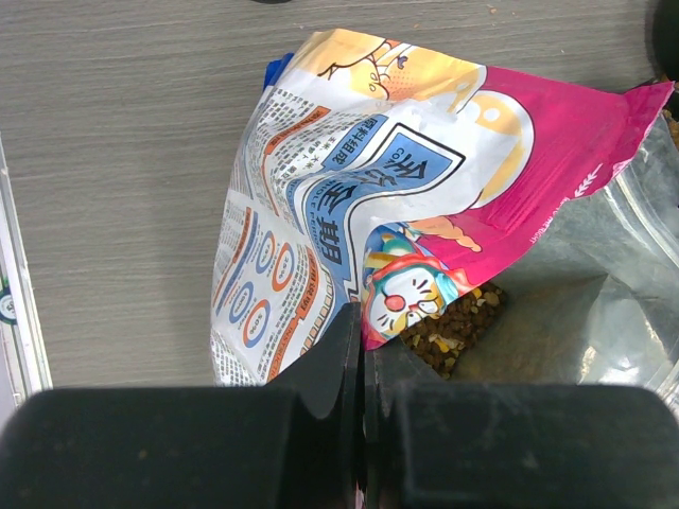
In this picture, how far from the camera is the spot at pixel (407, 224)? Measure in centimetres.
13.7
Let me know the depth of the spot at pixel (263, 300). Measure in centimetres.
19.7
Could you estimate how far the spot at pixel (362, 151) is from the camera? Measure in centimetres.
16.7
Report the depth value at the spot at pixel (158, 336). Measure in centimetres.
46.2
